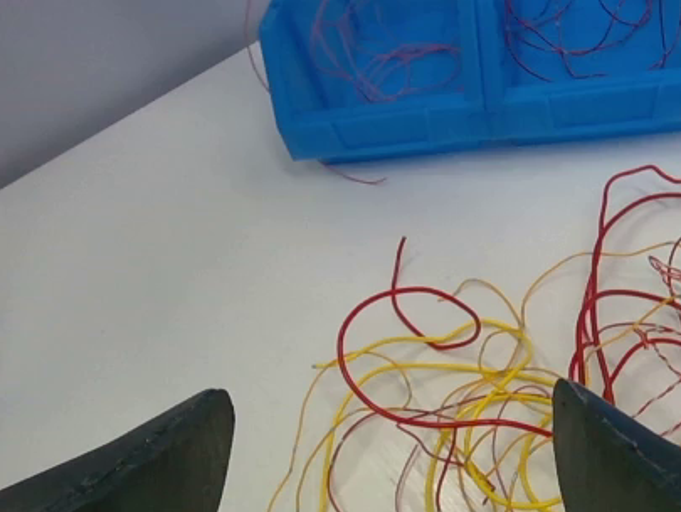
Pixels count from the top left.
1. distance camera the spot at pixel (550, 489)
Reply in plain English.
Seen from the camera, the spot at pixel (550, 489) lies at a depth of 0.313 m.
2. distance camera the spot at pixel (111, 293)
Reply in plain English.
Seen from the camera, the spot at pixel (111, 293) lies at a depth of 0.515 m.
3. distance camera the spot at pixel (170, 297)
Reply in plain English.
Seen from the camera, the spot at pixel (170, 297) lies at a depth of 0.492 m.
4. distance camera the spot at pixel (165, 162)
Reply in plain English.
Seen from the camera, the spot at pixel (165, 162) lies at a depth of 0.612 m.
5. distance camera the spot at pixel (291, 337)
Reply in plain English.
Seen from the camera, the spot at pixel (291, 337) lies at a depth of 0.432 m.
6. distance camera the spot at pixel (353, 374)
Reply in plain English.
Seen from the camera, the spot at pixel (353, 374) lies at a depth of 0.397 m.
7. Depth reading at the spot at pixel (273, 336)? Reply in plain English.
In camera coordinates, the spot at pixel (273, 336) has a depth of 0.438 m.
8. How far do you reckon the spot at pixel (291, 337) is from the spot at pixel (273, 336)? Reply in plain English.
distance from the spot at pixel (291, 337) to the spot at pixel (273, 336) is roughly 0.014 m
